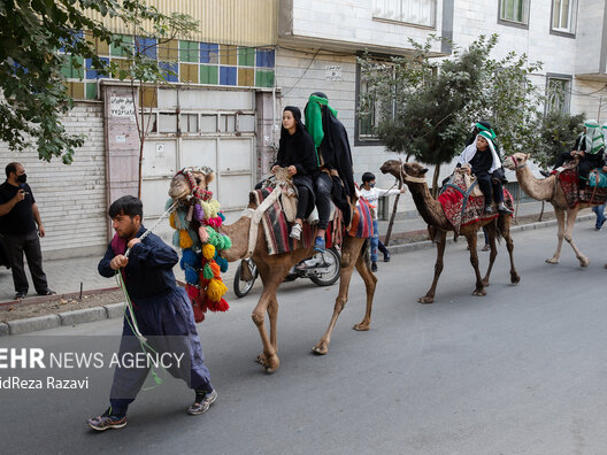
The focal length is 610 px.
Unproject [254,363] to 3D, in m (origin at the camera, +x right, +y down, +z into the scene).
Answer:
(-0.52, 1.44, 6.41)

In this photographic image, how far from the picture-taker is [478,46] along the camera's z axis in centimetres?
1312

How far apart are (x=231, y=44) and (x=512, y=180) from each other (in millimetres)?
11928

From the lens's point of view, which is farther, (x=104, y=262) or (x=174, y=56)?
(x=174, y=56)

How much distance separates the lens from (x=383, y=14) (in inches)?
608

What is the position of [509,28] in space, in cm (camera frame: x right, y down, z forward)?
(668, -646, 1975)

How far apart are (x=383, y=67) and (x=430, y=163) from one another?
289 centimetres

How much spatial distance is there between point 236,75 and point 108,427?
10.2 metres

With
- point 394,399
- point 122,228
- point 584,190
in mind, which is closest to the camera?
point 122,228

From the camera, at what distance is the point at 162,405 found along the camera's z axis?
5.36 meters

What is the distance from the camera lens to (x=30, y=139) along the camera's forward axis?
1084cm

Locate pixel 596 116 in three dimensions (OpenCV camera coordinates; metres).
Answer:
(11.46, -4.35, 23.95)

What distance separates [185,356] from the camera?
490 centimetres

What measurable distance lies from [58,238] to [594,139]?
33.5 feet

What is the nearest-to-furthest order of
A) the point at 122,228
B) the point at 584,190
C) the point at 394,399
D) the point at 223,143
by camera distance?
the point at 122,228 → the point at 394,399 → the point at 584,190 → the point at 223,143

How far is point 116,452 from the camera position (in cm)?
450

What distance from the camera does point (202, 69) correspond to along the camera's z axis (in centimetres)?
1318

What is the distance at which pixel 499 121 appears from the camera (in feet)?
44.5

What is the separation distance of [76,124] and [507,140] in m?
9.30

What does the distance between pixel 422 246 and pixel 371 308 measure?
18.8ft

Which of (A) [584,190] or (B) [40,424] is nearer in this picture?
(B) [40,424]

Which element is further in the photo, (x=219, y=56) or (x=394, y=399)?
(x=219, y=56)

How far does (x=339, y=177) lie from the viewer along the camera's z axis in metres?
6.73
